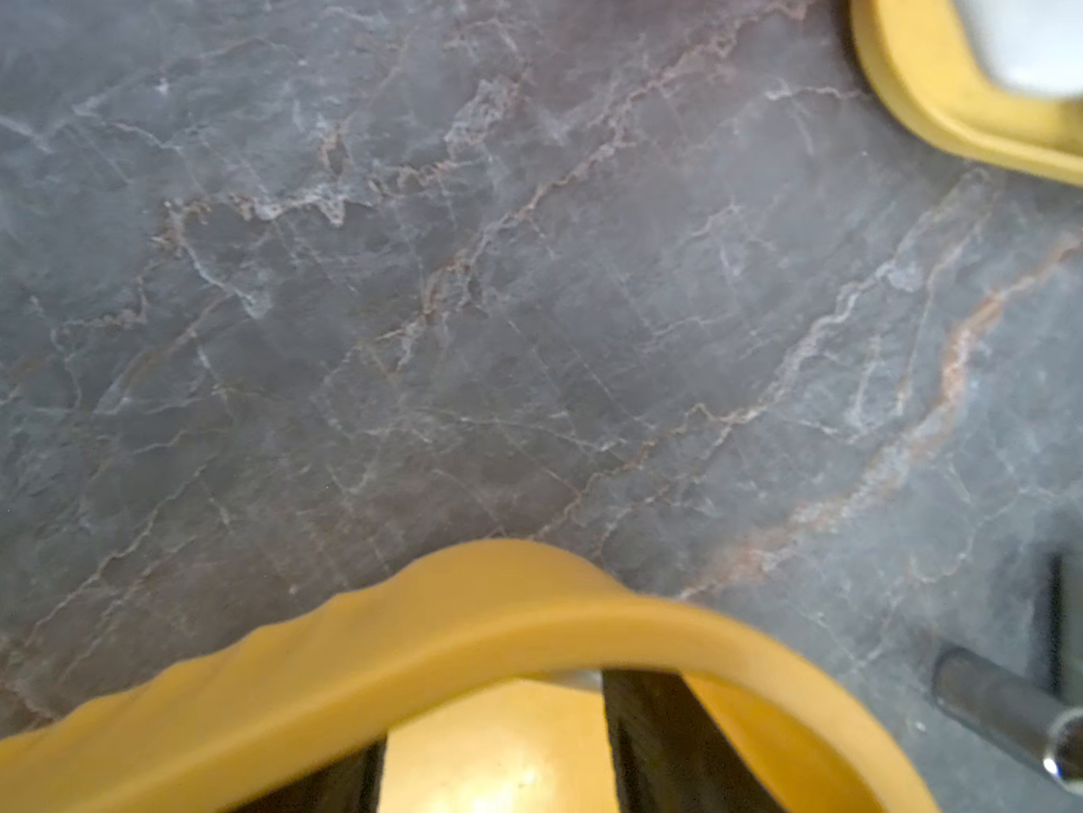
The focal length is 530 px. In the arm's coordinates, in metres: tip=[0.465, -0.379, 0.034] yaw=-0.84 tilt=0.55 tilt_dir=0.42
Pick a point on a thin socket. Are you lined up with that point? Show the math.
Thin socket: pixel (1057, 737)
Spot straight below the gripper: (476, 592)
Gap right in the picture ≈ 0.122 m
Gap up in the picture ≈ -0.027 m
Picture right, in the arm's axes = (cos(yaw), sin(yaw)) = (cos(-0.84), sin(-0.84)) = (0.667, -0.745)
Picture up, in the arm's axes = (-sin(yaw), cos(yaw)) = (0.745, 0.667)
Move = gap right * picture right + gap up * picture up = 0.122 * (0.667, -0.745) + (-0.027) * (0.745, 0.667) = (0.061, -0.109) m
Target = tip + move = (0.465, -0.379) + (0.061, -0.109) = (0.526, -0.488) m
Length of the move = sqrt(0.061^2 + (-0.109)^2) = 0.125 m
Lined up (within 0.02 m)? 0.125 >= 0.02, so no
